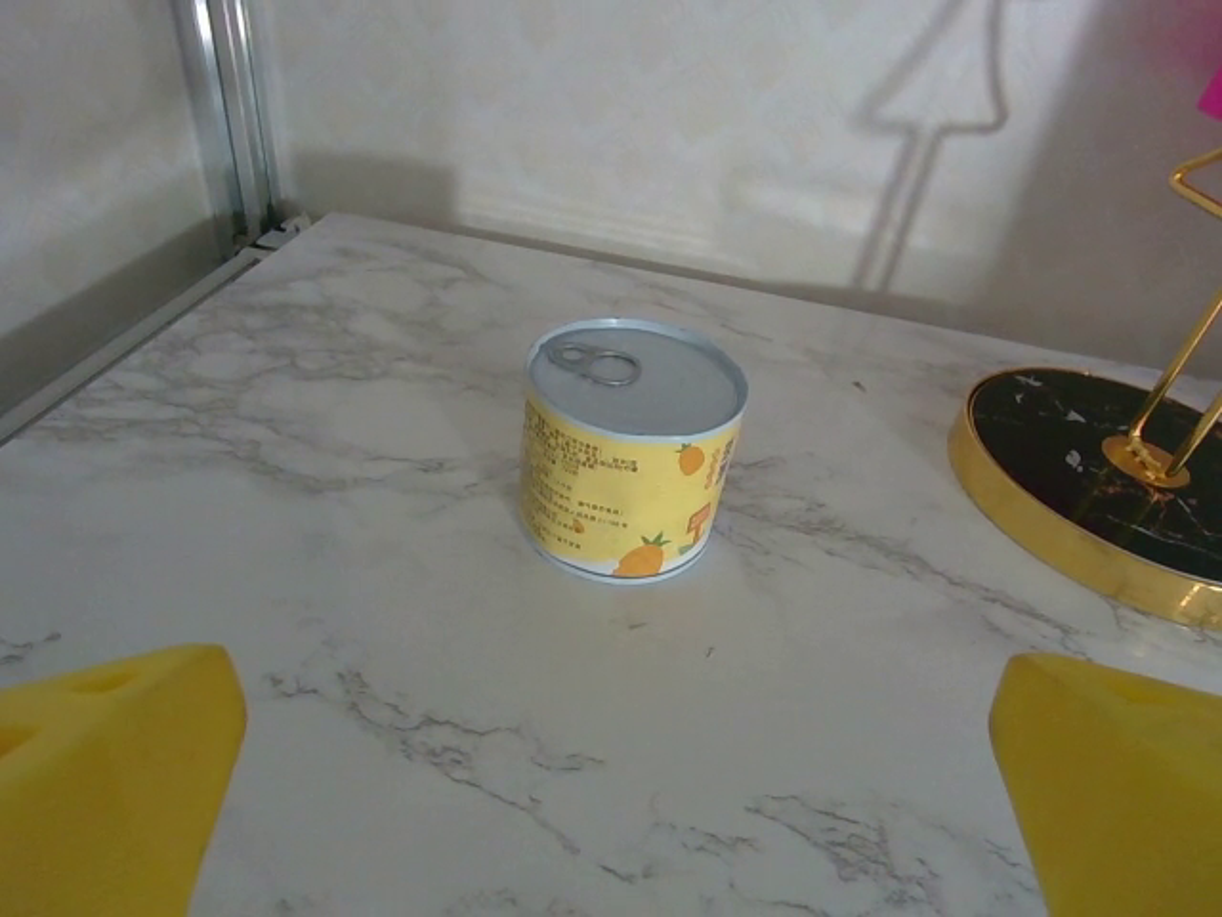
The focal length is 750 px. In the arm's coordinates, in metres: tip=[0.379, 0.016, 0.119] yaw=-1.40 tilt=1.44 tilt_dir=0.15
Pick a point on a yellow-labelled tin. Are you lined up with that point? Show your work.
Yellow-labelled tin: at (631, 449)
Where the gripper would land, going straight down: below the image
Offset right in the image ≈ 0.010 m
Offset up in the image ≈ 0.122 m
Image right, in the arm's axes = (cos(yaw), sin(yaw)) = (cos(-1.40), sin(-1.40)) = (0.170, -0.985)
Image up, in the arm's axes = (-sin(yaw), cos(yaw)) = (0.985, 0.170)
Move = offset right × image right + offset up × image up = 0.010 × (0.170, -0.985) + 0.122 × (0.985, 0.170) = (0.122, 0.011) m
Target = tip + move = (0.379, 0.016) + (0.122, 0.011) = (0.501, 0.027) m
Distance to move = √(0.122² + 0.011²) = 0.122 m
Lined up (within 0.02 m)? 0.122 ≥ 0.02, so no
